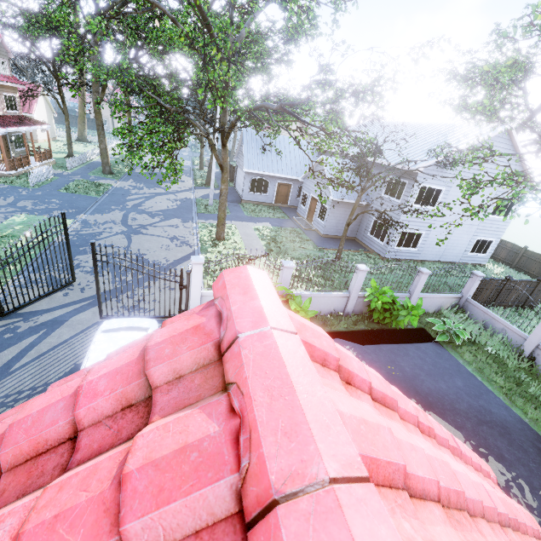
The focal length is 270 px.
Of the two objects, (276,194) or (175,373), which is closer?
(175,373)

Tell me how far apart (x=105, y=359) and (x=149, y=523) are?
3.39 feet

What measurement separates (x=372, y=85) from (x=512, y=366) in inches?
464

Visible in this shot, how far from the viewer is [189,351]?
1.23 metres

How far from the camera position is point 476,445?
25.4 feet

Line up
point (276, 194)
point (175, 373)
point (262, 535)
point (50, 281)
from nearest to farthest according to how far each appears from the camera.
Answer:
point (262, 535), point (175, 373), point (50, 281), point (276, 194)

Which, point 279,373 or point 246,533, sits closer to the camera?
point 246,533

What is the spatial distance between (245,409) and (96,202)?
2358cm

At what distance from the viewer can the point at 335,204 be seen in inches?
798

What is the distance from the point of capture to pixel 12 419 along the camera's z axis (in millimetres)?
1418

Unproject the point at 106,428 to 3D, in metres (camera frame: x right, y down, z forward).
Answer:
(-0.70, 0.67, 1.16)

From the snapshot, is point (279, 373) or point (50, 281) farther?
point (50, 281)

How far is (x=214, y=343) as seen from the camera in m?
1.23

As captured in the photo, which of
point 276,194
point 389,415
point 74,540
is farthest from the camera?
point 276,194

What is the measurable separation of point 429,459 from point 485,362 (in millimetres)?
12880

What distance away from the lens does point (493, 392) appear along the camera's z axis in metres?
9.83

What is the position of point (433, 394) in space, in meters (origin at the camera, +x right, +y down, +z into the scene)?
(5.46, 4.14, 9.17)

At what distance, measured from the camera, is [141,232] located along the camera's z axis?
1659cm

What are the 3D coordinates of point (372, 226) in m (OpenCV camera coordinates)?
(7.61, -3.31, 20.32)

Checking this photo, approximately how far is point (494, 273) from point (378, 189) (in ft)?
37.0

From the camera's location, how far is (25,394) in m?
6.71

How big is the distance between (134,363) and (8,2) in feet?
114

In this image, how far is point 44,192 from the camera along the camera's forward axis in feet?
63.3
